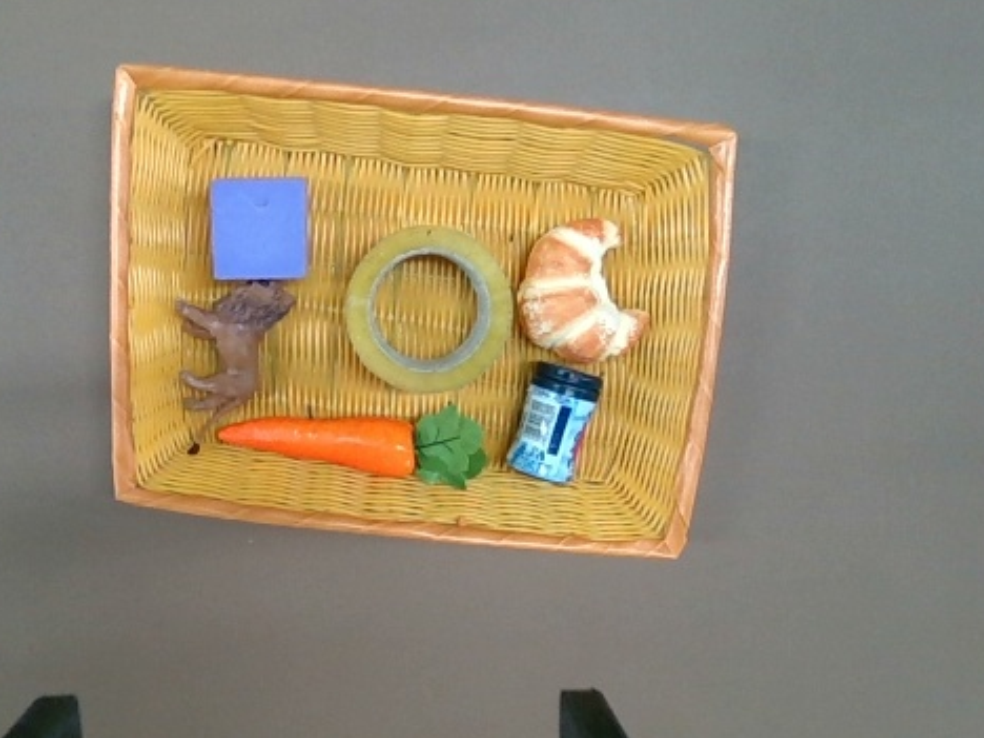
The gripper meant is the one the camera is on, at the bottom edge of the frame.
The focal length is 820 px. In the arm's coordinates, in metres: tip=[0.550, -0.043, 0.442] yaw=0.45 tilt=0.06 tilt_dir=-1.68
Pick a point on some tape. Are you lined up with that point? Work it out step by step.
Tape: pixel (467, 362)
Going straight down, the gripper lands at: (373, 394)
Gap right in the image ≈ 0.065 m
Gap up in the image ≈ 0.026 m
Image right, in the arm's axes = (cos(yaw), sin(yaw)) = (cos(0.45), sin(0.45)) = (0.900, 0.435)
Image up, in the arm's axes = (-sin(yaw), cos(yaw)) = (-0.435, 0.900)
Move = gap right × image right + gap up × image up = 0.065 × (0.900, 0.435) + 0.026 × (-0.435, 0.900) = (0.047, 0.052) m
New position = tip + move = (0.550, -0.043) + (0.047, 0.052) = (0.597, 0.009) m
Distance to move = √(0.047² + 0.052²) = 0.070 m
Lined up (within 0.02 m)? 0.070 ≥ 0.02, so no
